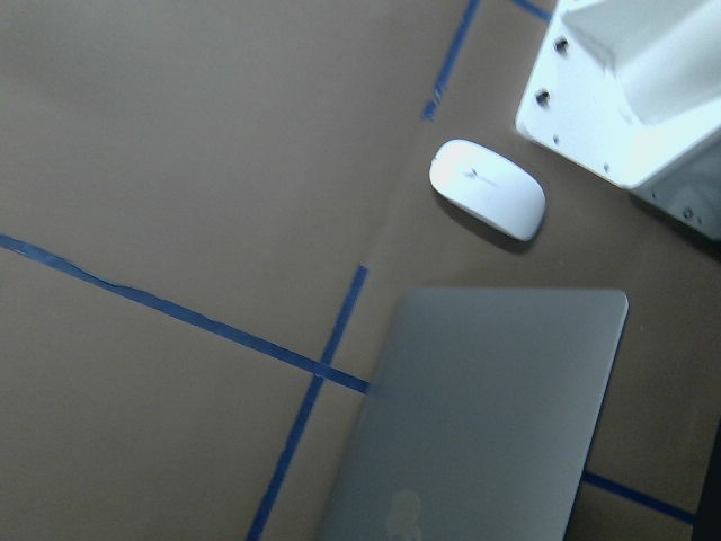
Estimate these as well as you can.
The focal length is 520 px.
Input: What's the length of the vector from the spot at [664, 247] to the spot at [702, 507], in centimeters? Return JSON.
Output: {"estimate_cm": 25.3}
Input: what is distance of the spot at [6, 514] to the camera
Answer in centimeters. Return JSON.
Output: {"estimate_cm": 35.4}
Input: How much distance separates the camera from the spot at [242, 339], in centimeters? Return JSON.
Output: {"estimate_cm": 40.5}
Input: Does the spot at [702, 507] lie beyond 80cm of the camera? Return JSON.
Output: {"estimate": false}
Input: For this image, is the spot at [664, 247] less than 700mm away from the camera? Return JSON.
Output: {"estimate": true}
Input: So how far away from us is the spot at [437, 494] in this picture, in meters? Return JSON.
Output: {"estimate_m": 0.304}
